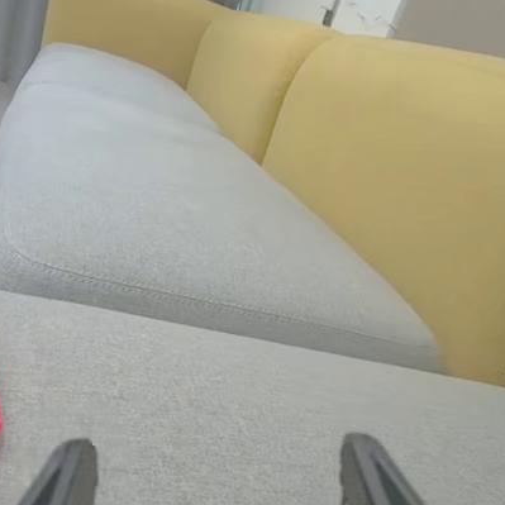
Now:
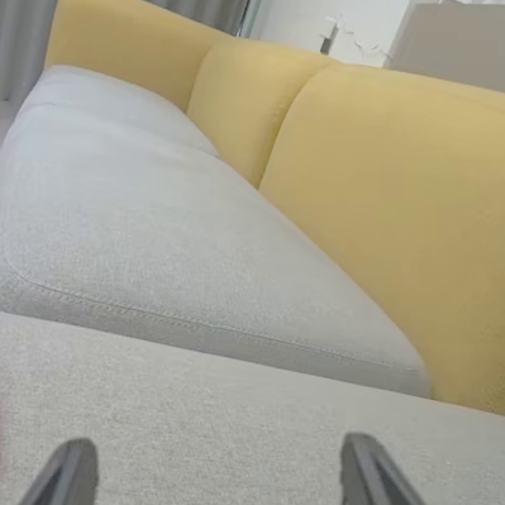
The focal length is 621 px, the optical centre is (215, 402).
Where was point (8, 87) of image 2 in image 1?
[5, 68]
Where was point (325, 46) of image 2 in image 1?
[328, 17]
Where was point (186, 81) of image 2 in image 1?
[185, 56]
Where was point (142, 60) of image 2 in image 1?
[140, 36]
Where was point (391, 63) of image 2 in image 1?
[395, 33]
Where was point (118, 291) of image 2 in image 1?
[121, 269]
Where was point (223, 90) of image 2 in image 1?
[223, 65]
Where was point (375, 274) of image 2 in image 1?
[382, 249]
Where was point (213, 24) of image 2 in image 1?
out of view
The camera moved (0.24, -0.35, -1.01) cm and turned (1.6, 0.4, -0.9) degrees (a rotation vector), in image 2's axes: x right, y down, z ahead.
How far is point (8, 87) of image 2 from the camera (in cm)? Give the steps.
Same point in image 1: (5, 68)
Lens distortion: too large to triangulate
Depth ≈ 327.9 cm
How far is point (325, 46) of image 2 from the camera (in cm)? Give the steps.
Same point in image 1: (328, 17)
Lens distortion: too large to triangulate
Depth ≈ 218.1 cm
